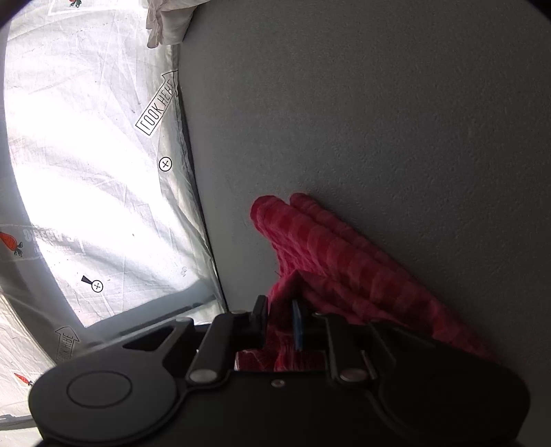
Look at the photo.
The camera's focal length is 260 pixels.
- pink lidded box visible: No.
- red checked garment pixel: 330,248
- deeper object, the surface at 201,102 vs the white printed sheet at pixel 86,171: The white printed sheet at pixel 86,171.
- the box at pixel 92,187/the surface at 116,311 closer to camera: Box not visible.
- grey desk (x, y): 378,120
